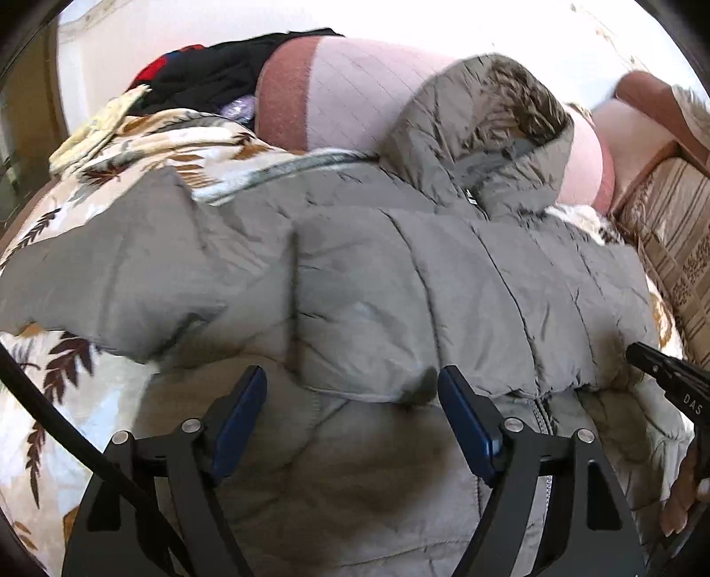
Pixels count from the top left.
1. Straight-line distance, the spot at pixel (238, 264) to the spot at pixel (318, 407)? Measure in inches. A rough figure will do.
4 in
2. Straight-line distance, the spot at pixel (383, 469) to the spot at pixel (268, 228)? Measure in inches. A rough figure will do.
7 in
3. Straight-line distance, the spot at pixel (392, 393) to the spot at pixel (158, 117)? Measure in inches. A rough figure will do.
23 in
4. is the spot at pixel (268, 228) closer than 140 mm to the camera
no
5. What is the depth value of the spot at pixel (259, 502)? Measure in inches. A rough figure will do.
4 in
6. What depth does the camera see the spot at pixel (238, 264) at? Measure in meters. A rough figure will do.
0.17 m
